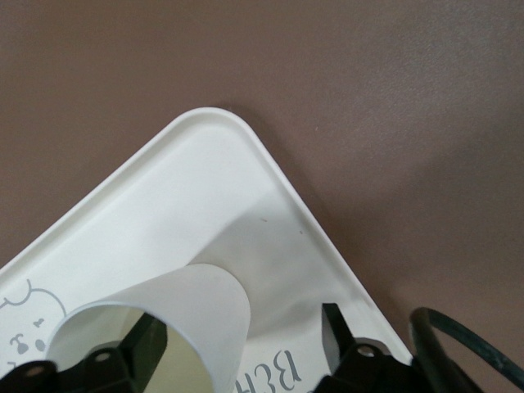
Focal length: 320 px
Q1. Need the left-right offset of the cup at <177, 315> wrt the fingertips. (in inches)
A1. Around 0.9 in to the left.

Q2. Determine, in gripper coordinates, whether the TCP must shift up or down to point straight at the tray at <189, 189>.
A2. Go up.

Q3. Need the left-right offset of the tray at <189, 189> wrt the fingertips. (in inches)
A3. Around 1.3 in to the left.

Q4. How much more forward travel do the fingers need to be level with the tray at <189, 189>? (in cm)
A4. About 3.7 cm along the axis.

